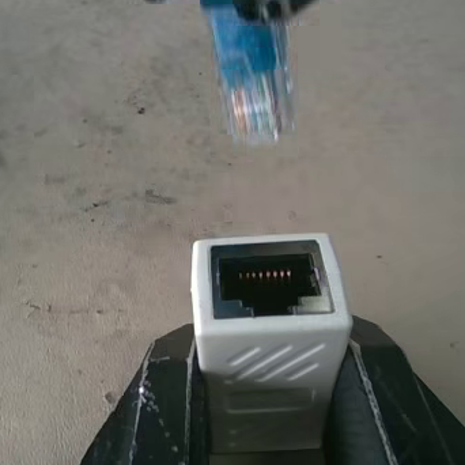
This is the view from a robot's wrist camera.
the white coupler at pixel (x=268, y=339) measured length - 35 millimetres.
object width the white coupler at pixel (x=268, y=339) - 21 millimetres.
